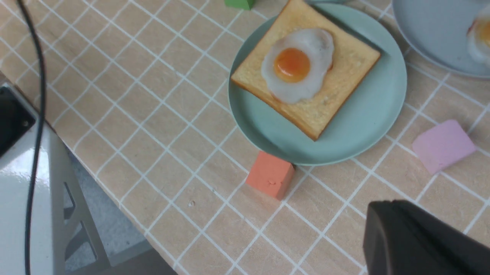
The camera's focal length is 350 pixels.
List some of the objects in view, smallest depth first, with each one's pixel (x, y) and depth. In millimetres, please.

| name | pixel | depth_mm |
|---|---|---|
| pink block | [445, 144] | 310 |
| orange block | [271, 175] | 335 |
| fried egg | [294, 69] | 362 |
| toast slice | [353, 59] | 363 |
| light green plate | [372, 109] | 365 |
| gray plate | [437, 29] | 374 |

